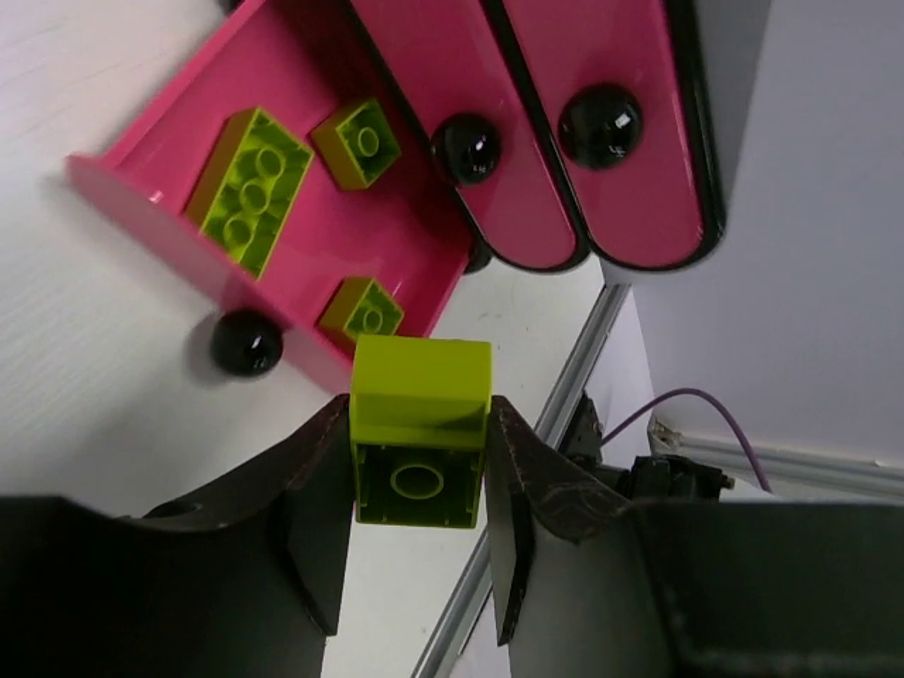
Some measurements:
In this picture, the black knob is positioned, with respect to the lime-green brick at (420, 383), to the left.
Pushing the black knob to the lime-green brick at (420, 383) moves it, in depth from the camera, closer
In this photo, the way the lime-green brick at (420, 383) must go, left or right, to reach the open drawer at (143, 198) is left.
